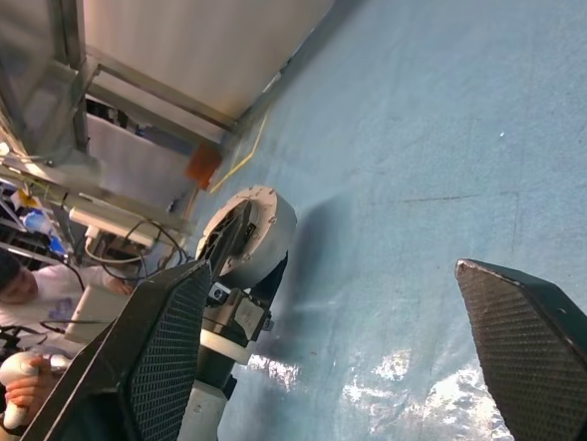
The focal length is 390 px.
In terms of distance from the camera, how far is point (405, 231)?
237 millimetres

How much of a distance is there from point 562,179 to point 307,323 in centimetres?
18.9

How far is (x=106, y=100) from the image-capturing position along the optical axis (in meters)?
0.930

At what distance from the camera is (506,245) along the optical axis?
6.82 inches

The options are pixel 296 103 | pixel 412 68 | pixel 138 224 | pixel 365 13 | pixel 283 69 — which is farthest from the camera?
pixel 138 224

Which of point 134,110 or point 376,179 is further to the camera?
point 134,110

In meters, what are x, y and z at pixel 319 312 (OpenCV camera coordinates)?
(0.019, 0.067, 0.285)

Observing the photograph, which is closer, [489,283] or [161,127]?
[489,283]

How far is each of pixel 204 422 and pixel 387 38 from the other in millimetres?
369

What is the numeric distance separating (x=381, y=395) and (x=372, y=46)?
1.098ft

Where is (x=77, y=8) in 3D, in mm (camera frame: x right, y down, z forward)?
(-370, -363, 671)

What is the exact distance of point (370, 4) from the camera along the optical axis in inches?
17.97

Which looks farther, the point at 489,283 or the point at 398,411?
the point at 398,411

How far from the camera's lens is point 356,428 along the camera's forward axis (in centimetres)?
21.3

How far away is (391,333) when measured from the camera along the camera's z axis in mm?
214

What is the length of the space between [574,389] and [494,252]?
0.124 m

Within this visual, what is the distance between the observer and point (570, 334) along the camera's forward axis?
0.216ft

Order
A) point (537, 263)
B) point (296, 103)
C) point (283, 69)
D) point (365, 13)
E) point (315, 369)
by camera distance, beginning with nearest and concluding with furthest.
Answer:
point (537, 263) → point (315, 369) → point (365, 13) → point (296, 103) → point (283, 69)

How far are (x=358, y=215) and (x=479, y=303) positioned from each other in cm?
20.2

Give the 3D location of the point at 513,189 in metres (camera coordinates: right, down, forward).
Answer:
(0.101, -0.014, 0.182)

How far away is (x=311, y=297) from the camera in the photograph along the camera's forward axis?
0.302 metres

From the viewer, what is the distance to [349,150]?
1.152ft

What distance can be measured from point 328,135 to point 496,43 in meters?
0.196
